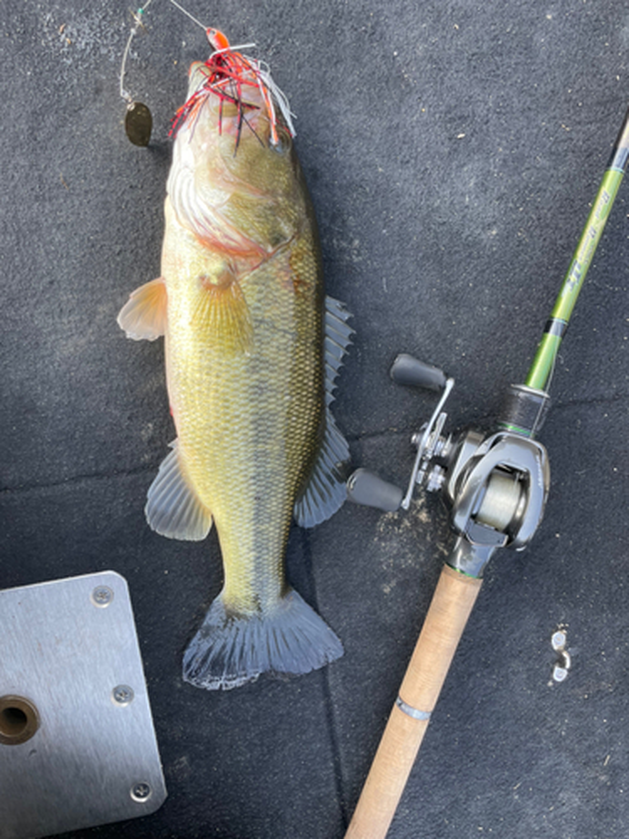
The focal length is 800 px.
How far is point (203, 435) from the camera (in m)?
0.449
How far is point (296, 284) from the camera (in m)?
0.434
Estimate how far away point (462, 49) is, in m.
0.506
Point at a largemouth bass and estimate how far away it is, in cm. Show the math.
Position in the image: (245, 371)
Opposite edges: (225, 39), (255, 673)
Apparent span = sqrt((255 - 225)^2 + (673 - 39)^2) = 635 px
Actual span ≈ 34.9 cm
Depth = focal length * actual span / apparent span = 800 * 34.9 / 635 = 44.0 cm
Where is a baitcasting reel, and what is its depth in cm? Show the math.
Position in the image: (472, 470)
Opposite edges: (391, 368), (529, 541)
Apparent span = sqrt((529 - 391)^2 + (541 - 368)^2) = 221 px
Actual span ≈ 11.8 cm
Depth = focal length * actual span / apparent span = 800 * 11.8 / 221 = 42.7 cm
